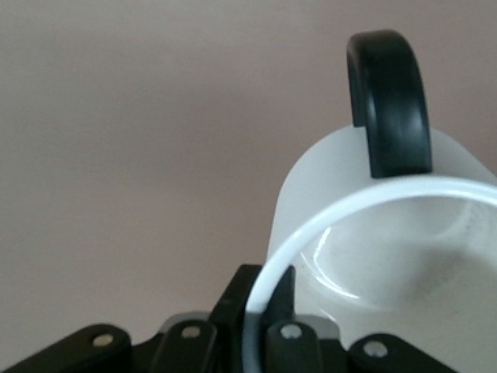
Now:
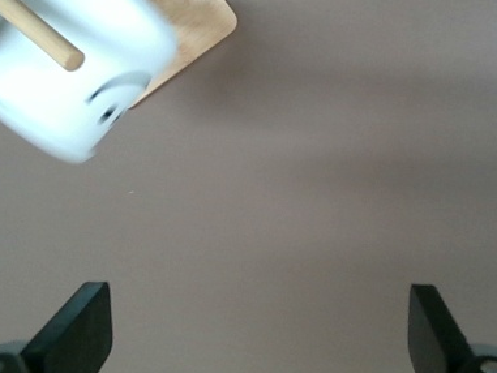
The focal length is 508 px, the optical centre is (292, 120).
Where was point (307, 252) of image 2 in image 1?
[186, 159]
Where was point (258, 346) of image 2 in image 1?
[132, 253]
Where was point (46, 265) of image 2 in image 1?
out of view
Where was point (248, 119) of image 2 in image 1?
[135, 4]
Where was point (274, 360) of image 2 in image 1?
[147, 272]
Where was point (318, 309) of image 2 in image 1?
[194, 225]
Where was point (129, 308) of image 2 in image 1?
[15, 191]
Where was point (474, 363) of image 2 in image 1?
on the gripper
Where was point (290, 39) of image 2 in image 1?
out of view
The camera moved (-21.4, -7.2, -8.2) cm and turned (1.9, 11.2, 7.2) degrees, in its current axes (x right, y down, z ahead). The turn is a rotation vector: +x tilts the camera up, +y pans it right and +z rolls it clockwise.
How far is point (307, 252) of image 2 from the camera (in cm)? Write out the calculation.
Same point in image 1: (186, 159)
Lens distortion: small
With the camera's turn undone = (186, 159) rotated by (-1.9, -11.2, -7.2) degrees = (84, 199)
Shift in x = 84 - 307 = -223 px
Pixels from centre = 84 - 292 = -208 px
Depth = (focal length * move right - pixels from centre * move ahead) / shift = (508 * (-21.4) - (-208) * (-8.2)) / (-223) = (-10871.2 - 1705.6) / (-223) = -12576.8 / (-223) = 56.4 cm
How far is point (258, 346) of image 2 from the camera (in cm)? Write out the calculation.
Same point in image 1: (132, 253)
Lens distortion: small
With the camera's turn undone = (132, 253) rotated by (-1.9, -11.2, -7.2) degrees = (34, 311)
Shift in x = 34 - 258 = -224 px
Pixels from centre = 34 - 292 = -258 px
Depth = (focal length * move right - pixels from centre * move ahead) / shift = (508 * (-21.4) - (-258) * (-8.2)) / (-224) = (-10871.2 - 2115.6) / (-224) = -12986.8 / (-224) = 58.0 cm
